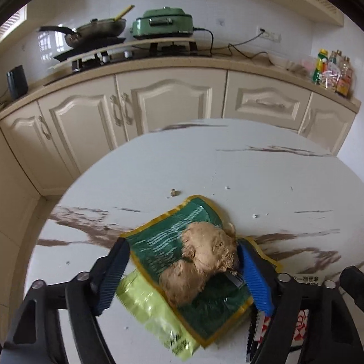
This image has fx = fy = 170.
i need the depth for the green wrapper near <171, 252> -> ~4.7 in.
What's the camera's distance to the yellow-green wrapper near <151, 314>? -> ~3.3 in.
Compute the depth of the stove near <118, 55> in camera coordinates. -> ~20.7 in.
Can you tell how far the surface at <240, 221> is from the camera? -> ~5.5 in.
